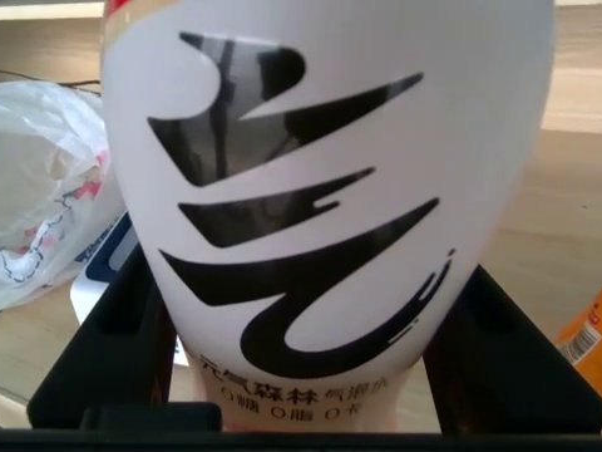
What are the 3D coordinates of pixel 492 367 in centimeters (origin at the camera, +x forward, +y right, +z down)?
(7.6, 3.3, 2.5)

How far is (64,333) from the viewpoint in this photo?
305 millimetres

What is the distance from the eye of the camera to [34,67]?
0.73m

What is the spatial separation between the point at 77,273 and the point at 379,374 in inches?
13.35

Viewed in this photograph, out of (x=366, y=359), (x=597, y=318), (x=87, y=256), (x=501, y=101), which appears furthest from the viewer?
(x=87, y=256)

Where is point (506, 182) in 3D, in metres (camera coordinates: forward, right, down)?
(0.067, 0.032, -0.007)

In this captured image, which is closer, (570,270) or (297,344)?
(297,344)

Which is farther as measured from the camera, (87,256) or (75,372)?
(87,256)

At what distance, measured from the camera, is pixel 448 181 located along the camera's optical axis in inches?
2.42

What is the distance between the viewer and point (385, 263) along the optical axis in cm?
6.6

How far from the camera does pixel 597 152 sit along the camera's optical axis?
1.632 feet

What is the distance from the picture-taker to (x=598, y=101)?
0.48 m

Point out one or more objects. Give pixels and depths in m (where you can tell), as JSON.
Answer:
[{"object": "bottle", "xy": [327, 188], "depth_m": 0.058}, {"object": "scanner", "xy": [108, 271]}]

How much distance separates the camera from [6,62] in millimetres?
742

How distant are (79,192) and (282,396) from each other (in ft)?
1.52

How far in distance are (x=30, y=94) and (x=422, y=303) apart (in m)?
0.52

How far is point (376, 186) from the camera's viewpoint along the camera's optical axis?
59mm

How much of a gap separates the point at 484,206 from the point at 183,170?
4.7cm
